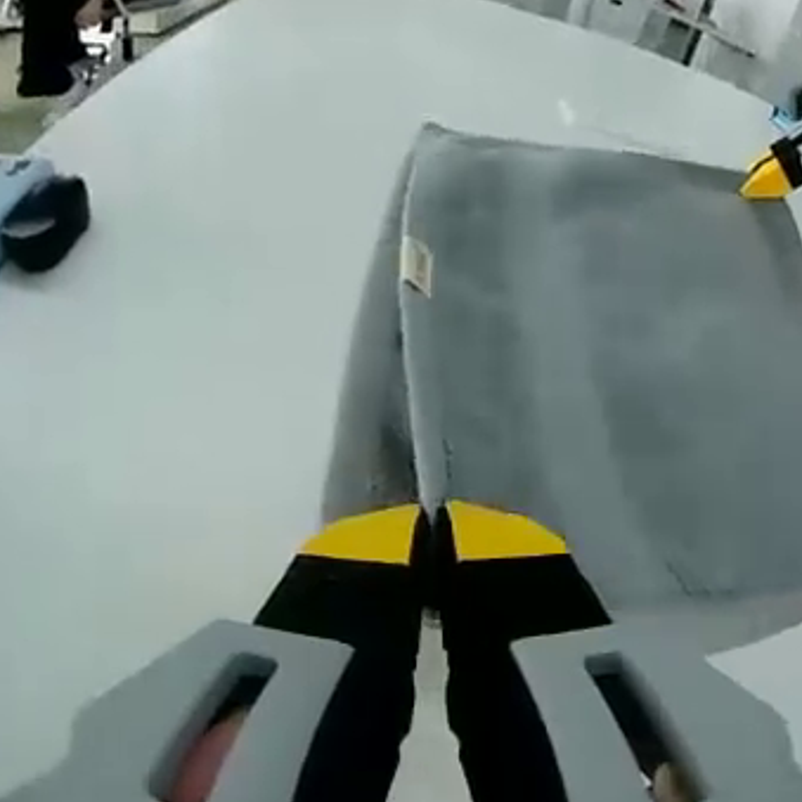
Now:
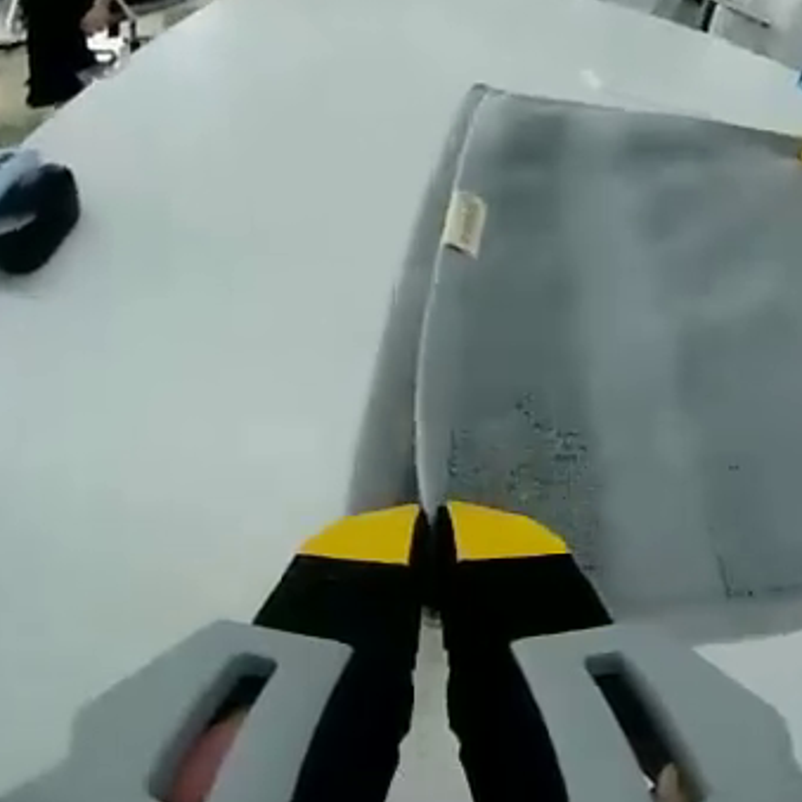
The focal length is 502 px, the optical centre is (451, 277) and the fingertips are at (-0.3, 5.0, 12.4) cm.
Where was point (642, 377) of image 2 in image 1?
[586, 405]
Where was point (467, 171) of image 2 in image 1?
[413, 211]
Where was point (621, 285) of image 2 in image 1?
[569, 310]
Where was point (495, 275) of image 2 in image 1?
[447, 308]
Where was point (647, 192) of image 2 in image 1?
[588, 228]
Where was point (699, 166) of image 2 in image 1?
[638, 201]
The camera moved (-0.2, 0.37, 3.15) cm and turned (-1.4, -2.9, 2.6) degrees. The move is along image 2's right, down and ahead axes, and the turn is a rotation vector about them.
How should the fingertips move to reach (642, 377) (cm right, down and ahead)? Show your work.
Same point in image 1: (586, 405)
Lens distortion: too large to triangulate
Depth ≈ 17.8 cm
Right of the camera ≈ 7.3 cm
Down from the camera ≈ 3.8 cm
From the fingertips = (right, down, depth) - fingertips = (7.3, 3.8, 17.8) - (-0.3, 5.0, 12.4) = (7.6, -1.2, 5.4) cm
Between the fingers? no
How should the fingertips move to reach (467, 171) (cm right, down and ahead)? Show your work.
Same point in image 1: (413, 211)
Lens distortion: too large to triangulate
Depth ≈ 26.6 cm
Right of the camera = (x - centre x) · depth / focal length = (467 - 451) · 26.6 / 502 = 0.8 cm
Down from the camera = (y - centre y) · depth / focal length = (171 - 277) · 26.6 / 502 = -5.6 cm
From the fingertips = (right, down, depth) - fingertips = (0.8, -5.6, 26.6) - (-0.3, 5.0, 12.4) = (1.1, -10.6, 14.2) cm
Between the fingers? no
